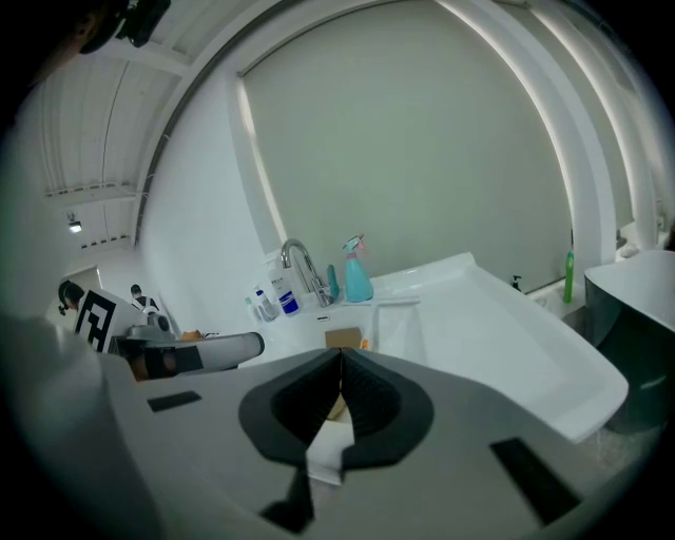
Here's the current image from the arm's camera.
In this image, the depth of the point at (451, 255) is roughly 0.618 m.
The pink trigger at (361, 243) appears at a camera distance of 0.487 m.
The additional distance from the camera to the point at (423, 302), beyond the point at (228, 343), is 0.273 m.
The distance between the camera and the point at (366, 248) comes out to 0.733 m.
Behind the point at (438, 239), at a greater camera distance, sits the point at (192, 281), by 0.383 m.
